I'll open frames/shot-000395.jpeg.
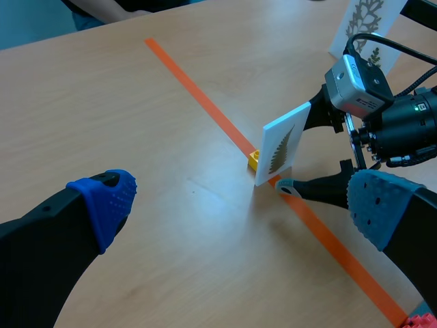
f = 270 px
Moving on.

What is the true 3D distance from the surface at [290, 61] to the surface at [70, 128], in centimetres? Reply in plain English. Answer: Estimated: 40.1cm.
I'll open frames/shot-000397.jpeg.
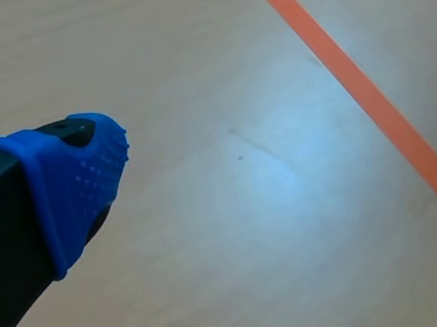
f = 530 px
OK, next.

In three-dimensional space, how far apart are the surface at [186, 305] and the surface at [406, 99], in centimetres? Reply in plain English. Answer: Best guess: 19.9cm.
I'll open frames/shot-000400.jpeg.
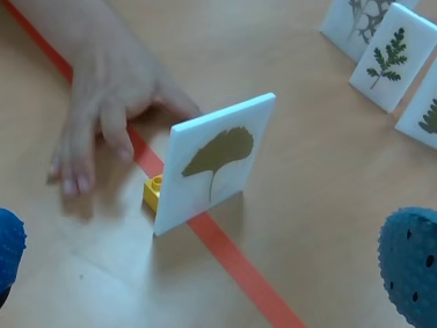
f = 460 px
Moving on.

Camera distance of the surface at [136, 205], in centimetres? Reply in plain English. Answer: The camera is 35.2cm from the surface at [136, 205].
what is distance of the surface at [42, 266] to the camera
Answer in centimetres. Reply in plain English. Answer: Around 30.1cm.
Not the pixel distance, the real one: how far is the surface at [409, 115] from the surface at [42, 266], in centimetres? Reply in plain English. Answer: The distance is about 36.6cm.
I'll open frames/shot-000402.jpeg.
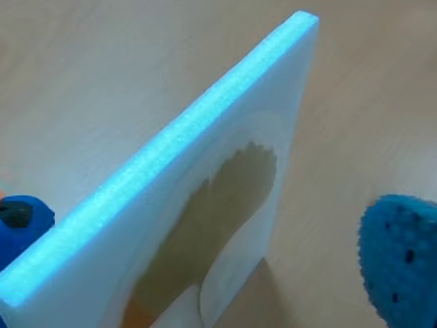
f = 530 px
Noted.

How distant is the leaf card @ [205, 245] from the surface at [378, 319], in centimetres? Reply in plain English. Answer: 8.3cm
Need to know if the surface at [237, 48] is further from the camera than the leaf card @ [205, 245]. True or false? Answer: true
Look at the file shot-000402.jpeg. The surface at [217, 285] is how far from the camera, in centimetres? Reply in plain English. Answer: Close to 14.8cm.
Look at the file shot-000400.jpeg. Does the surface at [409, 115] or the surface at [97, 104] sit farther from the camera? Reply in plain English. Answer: I think the surface at [409, 115].
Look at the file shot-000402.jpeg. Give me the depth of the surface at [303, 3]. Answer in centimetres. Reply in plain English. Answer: That's 27.9cm.
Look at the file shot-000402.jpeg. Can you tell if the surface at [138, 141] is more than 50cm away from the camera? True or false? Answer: false
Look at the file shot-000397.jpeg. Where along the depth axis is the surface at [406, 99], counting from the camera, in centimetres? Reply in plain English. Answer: Close to 35.6cm.
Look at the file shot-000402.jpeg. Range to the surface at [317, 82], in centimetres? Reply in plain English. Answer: Around 24.3cm.
